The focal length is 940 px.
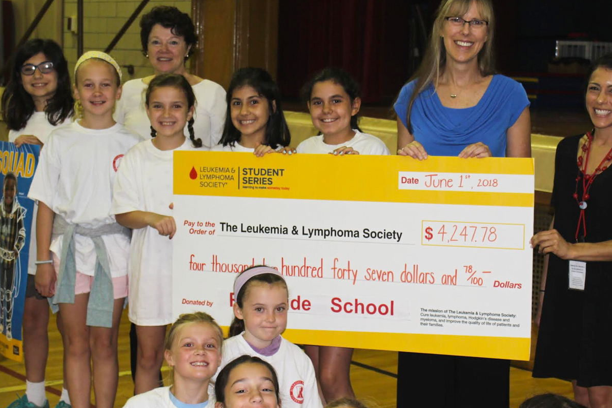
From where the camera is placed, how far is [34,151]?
11.5 feet

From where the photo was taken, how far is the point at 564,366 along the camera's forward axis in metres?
2.72

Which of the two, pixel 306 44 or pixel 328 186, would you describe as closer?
pixel 328 186

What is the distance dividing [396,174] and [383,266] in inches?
11.0

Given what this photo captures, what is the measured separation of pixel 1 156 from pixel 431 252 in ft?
5.91

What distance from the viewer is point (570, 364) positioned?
2.72 m

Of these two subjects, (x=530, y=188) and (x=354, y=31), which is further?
(x=354, y=31)

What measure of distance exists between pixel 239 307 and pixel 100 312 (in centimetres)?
70

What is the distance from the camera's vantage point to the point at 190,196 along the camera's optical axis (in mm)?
3034

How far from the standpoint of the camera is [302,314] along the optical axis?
9.54ft

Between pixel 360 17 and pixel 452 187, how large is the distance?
608 cm

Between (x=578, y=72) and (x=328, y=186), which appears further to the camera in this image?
(x=578, y=72)

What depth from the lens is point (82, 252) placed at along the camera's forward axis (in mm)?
3307

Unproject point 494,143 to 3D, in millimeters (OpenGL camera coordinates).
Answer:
(538, 171, -2662)

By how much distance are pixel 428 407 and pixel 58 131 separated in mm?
1617

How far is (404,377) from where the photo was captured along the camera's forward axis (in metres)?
2.81

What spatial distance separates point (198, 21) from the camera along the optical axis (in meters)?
8.25

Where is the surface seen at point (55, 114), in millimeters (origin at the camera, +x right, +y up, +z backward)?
(-949, 340, -3586)

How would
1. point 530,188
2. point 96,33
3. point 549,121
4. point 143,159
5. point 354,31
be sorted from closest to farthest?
point 530,188, point 143,159, point 549,121, point 354,31, point 96,33

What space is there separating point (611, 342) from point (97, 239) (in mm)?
1747

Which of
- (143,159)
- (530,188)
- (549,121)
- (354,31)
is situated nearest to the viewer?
(530,188)

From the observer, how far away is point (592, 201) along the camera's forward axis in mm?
2659

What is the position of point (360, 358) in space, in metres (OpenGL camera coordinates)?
(0.28, -0.78, -4.75)
